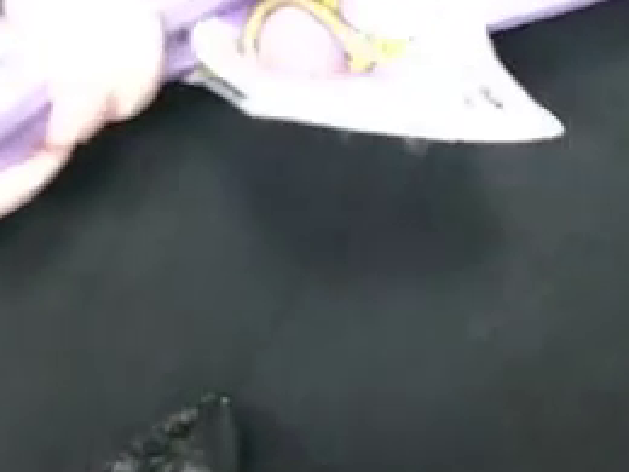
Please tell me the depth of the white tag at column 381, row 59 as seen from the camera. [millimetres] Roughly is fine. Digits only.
111

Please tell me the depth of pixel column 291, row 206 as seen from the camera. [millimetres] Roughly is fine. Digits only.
123

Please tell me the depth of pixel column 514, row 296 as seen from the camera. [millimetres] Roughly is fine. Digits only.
128

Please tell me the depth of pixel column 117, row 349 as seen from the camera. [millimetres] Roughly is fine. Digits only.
123

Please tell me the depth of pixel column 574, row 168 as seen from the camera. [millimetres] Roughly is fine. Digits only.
127

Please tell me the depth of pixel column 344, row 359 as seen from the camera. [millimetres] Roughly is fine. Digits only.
126

